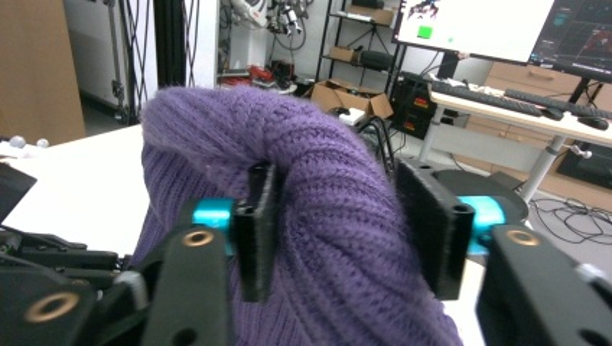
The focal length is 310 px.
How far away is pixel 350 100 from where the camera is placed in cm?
253.1

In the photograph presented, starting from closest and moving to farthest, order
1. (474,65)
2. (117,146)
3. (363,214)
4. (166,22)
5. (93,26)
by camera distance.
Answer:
(363,214) → (117,146) → (166,22) → (93,26) → (474,65)

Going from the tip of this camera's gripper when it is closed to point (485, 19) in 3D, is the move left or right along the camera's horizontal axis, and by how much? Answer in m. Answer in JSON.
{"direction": "right", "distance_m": 0.791}

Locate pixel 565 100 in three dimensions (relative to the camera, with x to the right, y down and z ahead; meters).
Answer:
(1.627, -0.454, 1.955)

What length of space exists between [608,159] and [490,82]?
0.878 m

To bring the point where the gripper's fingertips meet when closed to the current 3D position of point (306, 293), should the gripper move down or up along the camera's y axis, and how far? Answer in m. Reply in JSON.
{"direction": "down", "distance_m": 0.029}

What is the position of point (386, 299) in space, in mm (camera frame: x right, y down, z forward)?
(20, 32, 79)

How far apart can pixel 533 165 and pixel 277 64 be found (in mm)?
2316

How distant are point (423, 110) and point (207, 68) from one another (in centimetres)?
174.2

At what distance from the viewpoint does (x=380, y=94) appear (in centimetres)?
271.5

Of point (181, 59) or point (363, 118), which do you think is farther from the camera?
point (363, 118)

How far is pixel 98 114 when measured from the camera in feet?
6.696

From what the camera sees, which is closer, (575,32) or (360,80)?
(575,32)

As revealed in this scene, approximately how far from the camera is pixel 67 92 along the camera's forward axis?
5.131 ft

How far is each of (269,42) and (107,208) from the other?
334.3 cm

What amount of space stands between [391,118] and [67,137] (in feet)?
7.735

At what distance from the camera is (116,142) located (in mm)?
546

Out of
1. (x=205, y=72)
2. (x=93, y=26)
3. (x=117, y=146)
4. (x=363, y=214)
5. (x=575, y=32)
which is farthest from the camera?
(x=205, y=72)

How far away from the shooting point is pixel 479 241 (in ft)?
0.238

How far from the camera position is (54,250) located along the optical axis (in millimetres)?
190

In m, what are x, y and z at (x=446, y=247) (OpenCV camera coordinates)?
(0.032, 0.017, 0.072)

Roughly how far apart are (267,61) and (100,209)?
3292 millimetres

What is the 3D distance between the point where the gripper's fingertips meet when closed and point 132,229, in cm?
30.8

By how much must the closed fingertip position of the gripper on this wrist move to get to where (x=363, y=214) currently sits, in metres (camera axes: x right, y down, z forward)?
(0.006, 0.005, -0.029)

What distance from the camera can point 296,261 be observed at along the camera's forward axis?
0.281ft

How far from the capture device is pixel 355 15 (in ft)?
9.527
